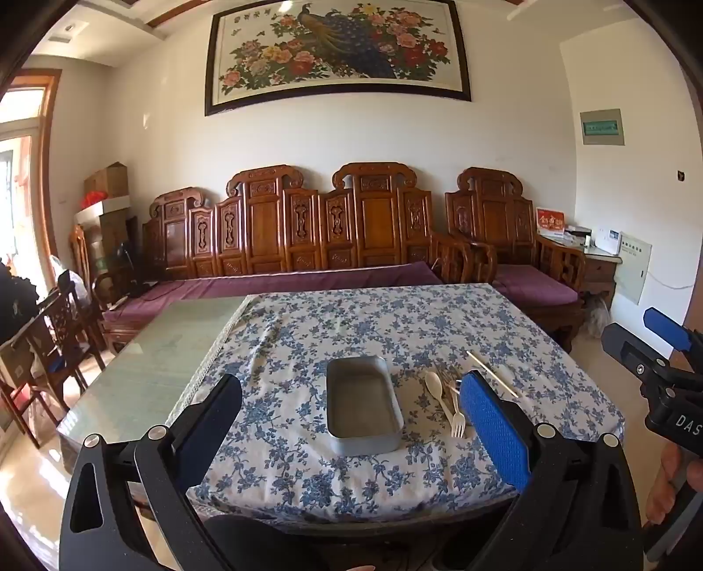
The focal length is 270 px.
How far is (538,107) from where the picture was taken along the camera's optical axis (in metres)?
1.296

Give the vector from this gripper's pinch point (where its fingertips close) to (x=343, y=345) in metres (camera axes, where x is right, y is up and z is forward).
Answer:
(-0.019, -0.086, 0.567)

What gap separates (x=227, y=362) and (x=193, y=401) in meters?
0.156

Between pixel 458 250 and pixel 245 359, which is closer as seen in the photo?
pixel 245 359

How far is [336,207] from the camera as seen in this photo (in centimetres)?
159.1

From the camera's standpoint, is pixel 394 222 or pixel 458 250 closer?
pixel 458 250

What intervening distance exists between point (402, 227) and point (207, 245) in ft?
4.244

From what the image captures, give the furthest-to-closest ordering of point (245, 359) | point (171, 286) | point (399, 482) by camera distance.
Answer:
point (171, 286) > point (245, 359) > point (399, 482)

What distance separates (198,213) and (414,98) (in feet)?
5.387

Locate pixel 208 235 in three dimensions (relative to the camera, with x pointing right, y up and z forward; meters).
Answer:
(-0.970, 0.432, 1.616)

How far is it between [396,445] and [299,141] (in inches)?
67.04

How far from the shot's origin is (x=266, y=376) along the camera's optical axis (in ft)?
1.925

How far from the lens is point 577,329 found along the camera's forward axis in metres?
1.190

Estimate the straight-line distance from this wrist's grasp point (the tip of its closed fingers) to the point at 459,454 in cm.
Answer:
37.6

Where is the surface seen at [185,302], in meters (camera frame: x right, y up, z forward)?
(-0.704, -0.015, 0.997)

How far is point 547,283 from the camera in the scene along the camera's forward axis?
124.9 cm

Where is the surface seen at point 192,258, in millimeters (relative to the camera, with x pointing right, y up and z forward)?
(-1106, 278, 1637)

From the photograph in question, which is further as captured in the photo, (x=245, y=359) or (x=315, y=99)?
(x=315, y=99)

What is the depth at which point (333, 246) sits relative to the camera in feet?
5.351

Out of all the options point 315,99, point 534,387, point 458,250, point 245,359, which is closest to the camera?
point 534,387

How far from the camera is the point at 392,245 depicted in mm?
1630

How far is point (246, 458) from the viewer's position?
1.240 ft

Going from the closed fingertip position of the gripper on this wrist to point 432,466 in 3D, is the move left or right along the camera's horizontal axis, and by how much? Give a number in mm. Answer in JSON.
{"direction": "right", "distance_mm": 129}

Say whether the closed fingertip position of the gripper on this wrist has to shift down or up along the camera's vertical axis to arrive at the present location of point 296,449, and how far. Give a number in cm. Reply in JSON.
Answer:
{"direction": "down", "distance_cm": 22.2}

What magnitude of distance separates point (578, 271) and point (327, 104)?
1851mm

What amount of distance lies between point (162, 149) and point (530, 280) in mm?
2631

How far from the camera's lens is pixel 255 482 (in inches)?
13.21
